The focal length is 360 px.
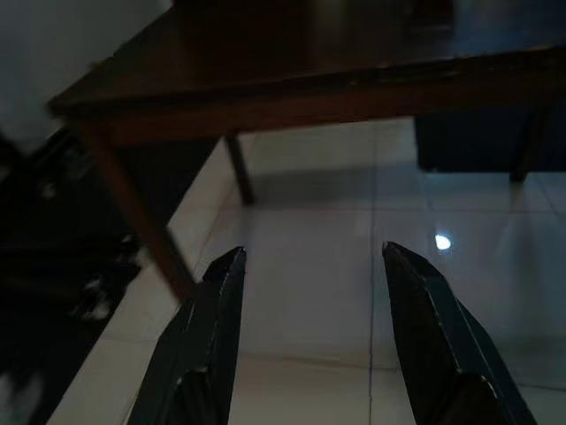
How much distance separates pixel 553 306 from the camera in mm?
866

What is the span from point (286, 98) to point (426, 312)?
15.24 inches

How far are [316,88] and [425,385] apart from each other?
0.388m

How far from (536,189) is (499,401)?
4.383 feet

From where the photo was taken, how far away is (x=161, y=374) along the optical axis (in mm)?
67

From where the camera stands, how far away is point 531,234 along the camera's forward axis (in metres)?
1.026

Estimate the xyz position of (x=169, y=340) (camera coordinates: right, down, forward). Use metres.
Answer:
(-0.024, 0.026, 0.074)

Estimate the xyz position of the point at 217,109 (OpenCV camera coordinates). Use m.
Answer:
(-0.084, -0.127, 0.452)

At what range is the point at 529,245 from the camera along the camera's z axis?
39.27 inches

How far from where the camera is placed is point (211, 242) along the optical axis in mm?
1169

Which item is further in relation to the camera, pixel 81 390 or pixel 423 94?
pixel 81 390

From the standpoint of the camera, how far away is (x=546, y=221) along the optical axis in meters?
1.052

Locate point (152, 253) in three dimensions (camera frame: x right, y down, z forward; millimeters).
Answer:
(-232, 72, 634)

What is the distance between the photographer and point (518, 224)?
41.73 inches

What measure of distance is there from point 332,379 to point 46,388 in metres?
0.689

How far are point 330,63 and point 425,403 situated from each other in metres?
0.413

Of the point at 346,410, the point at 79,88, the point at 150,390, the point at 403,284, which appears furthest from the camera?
the point at 346,410

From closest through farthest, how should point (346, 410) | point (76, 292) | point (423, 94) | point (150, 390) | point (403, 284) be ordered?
point (150, 390)
point (403, 284)
point (423, 94)
point (346, 410)
point (76, 292)

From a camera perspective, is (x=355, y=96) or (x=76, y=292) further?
(x=76, y=292)

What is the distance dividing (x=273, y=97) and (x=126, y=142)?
0.718ft

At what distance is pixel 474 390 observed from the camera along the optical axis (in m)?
0.066

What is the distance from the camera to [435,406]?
0.253 ft

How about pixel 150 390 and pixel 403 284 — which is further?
pixel 403 284
